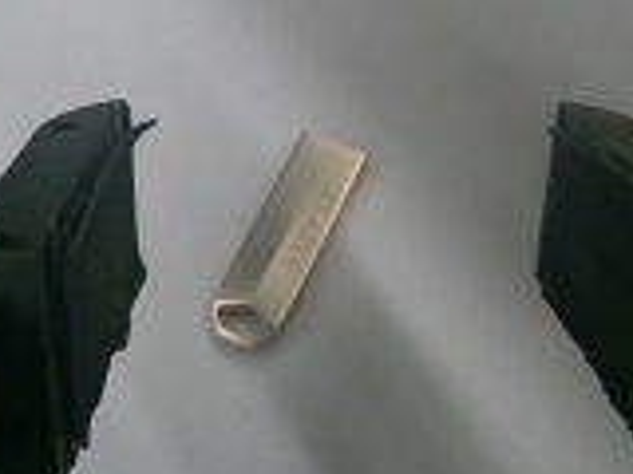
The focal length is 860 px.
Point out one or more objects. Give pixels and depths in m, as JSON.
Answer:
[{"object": "metal USB stick", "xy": [286, 238], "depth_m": 0.146}]

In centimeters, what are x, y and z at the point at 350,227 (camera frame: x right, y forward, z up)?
(0.6, 14.8, 0.2)

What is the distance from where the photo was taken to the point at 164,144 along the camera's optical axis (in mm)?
155

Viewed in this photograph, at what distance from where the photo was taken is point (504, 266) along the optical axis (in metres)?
0.144

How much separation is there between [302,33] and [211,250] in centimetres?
4.5

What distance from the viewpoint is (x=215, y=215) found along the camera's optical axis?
0.492 feet

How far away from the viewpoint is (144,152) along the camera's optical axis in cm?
15.5

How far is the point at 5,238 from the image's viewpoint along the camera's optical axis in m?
0.071

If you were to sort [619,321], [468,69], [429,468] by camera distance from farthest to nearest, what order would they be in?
[468,69]
[429,468]
[619,321]

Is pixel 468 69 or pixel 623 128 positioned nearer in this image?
pixel 623 128

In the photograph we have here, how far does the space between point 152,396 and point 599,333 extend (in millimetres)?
75

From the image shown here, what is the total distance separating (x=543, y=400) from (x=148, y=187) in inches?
2.94

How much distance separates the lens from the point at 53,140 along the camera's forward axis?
8.9 centimetres

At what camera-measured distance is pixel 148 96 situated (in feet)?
0.520

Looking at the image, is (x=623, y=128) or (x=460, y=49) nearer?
(x=623, y=128)

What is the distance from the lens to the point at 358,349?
14.2 cm

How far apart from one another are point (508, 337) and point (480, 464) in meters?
0.020

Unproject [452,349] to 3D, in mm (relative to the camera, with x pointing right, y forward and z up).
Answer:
(21, 141, -18)
